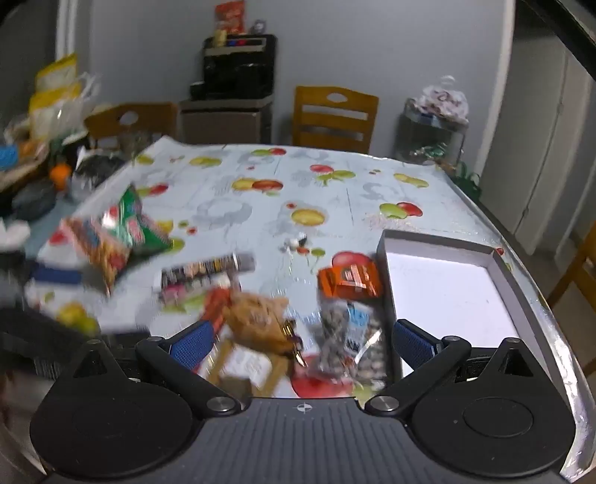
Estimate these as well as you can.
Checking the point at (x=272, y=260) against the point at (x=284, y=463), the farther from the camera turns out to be the point at (x=272, y=260).
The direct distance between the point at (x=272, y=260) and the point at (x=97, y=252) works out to 23 cm.
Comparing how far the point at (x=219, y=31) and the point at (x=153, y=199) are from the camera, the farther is the point at (x=219, y=31).
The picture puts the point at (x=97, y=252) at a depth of 26 cm.
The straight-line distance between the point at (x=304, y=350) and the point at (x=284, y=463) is 24 cm.
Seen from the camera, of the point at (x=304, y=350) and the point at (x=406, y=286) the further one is the point at (x=406, y=286).
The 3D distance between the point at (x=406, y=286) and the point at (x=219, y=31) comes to 146 cm.
